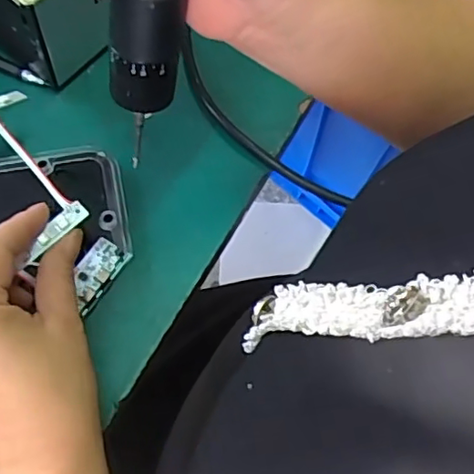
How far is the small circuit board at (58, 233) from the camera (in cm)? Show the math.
Endpoints: (21, 266), (87, 210)
True size ≈ 4.6 cm
Size in pixels = √((87 - 21)² + (266 - 210)²) = 87 px
Focal length ≈ 600 px
Depth = focal length · true size / size in pixels = 600 · 4.6 / 87 = 31.7 cm
